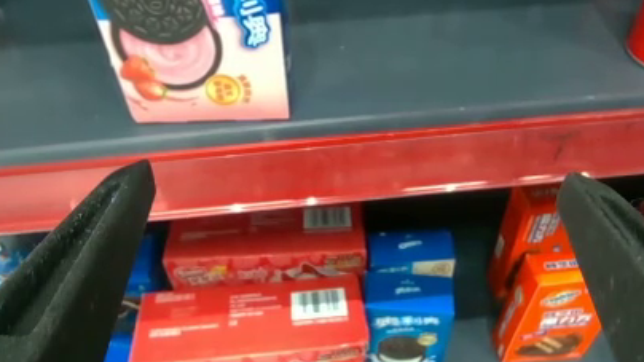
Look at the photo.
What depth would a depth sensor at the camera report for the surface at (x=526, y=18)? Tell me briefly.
The estimated depth of the surface at (x=526, y=18) from the camera is 39.7 centimetres.
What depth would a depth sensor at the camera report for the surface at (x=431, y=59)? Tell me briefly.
The estimated depth of the surface at (x=431, y=59) from the camera is 36.4 centimetres.
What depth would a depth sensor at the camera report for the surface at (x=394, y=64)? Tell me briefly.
The estimated depth of the surface at (x=394, y=64) from the camera is 36.1 centimetres.
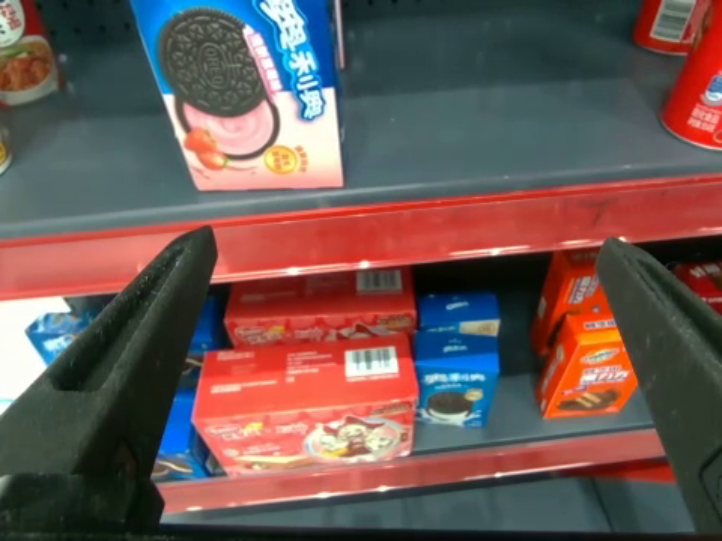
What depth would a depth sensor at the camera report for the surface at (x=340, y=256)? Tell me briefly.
The estimated depth of the surface at (x=340, y=256) from the camera is 33.1 centimetres.
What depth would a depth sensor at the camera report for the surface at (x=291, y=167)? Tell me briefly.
The estimated depth of the surface at (x=291, y=167) from the camera is 31.8 centimetres.
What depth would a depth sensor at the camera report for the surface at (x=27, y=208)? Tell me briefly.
The estimated depth of the surface at (x=27, y=208) from the camera is 33.3 centimetres.
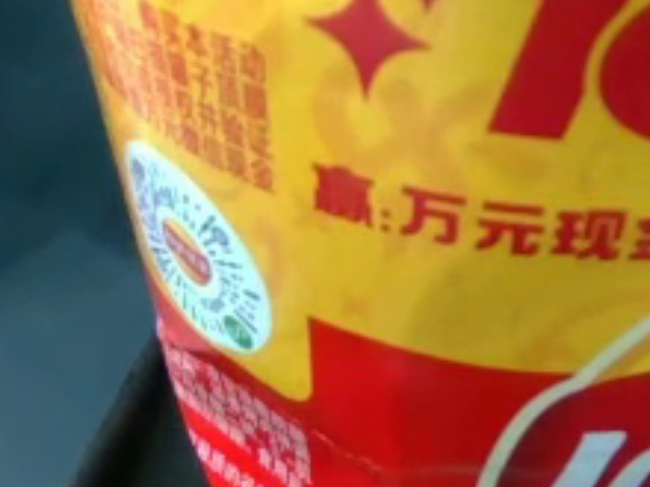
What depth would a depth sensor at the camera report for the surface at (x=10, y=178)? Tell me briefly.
The estimated depth of the surface at (x=10, y=178) from the camera is 42.7 centimetres.
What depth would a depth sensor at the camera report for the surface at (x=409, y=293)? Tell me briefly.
The estimated depth of the surface at (x=409, y=293) from the camera is 5.4 centimetres.
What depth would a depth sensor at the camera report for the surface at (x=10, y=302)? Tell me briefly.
The estimated depth of the surface at (x=10, y=302) from the camera is 38.5 centimetres.
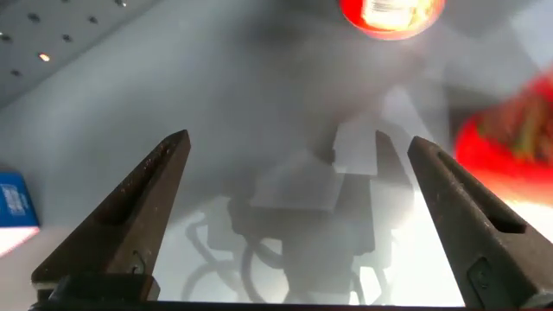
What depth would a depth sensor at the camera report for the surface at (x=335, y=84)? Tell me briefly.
The estimated depth of the surface at (x=335, y=84) from the camera is 17.9 centimetres.
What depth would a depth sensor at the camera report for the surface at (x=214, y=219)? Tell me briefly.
The estimated depth of the surface at (x=214, y=219) from the camera is 17.7 centimetres.
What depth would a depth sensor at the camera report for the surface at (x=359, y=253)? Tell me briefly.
The estimated depth of the surface at (x=359, y=253) from the camera is 16.1 centimetres.
